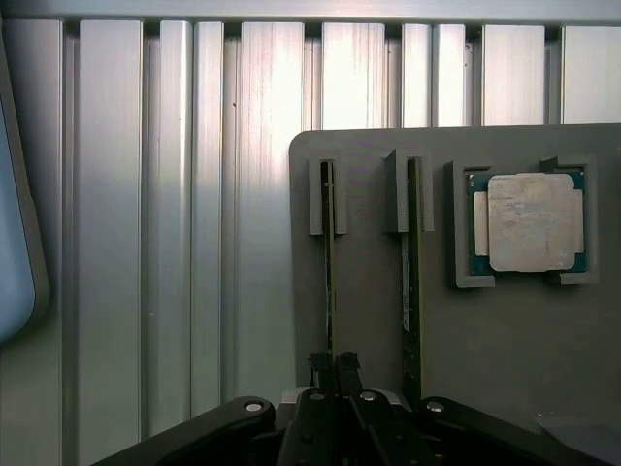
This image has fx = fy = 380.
How wide does the square silver processor chip measure in millimetres?
=> Approximately 43 mm.
What's the z-distance of the grey fixture from the camera in millimetres?
=> Close to 180 mm.
What's the length of the vector from the bench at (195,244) to the ram at (330,282) in millimetres?
=> I get 70 mm.
What's the straight distance from the grey fixture at (486,339) over to the square silver processor chip at (529,221) in millimetres?
=> Approximately 58 mm.
